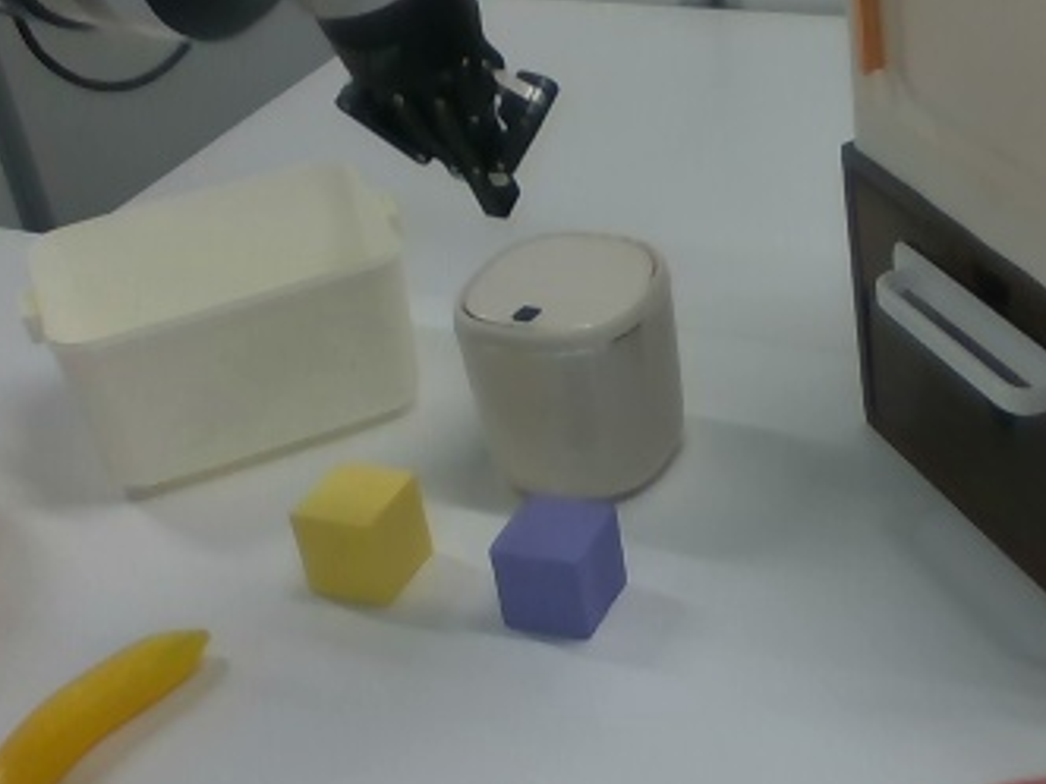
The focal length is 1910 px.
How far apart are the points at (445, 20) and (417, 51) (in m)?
0.020
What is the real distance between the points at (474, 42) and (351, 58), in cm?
6.1
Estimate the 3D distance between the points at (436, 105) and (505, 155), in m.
0.048
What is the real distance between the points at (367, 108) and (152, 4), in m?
0.241
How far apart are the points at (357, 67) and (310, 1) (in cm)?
5.1
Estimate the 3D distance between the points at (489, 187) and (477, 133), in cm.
4.3
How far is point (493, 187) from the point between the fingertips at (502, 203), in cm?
2.5
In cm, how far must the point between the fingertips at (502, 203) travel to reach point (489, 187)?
2.8
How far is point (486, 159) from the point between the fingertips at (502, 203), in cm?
5.2
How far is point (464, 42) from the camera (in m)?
0.938
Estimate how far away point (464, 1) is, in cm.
93.4
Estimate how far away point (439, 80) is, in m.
0.965
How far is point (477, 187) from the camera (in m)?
1.036
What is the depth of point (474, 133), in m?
0.994
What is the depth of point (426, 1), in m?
0.909
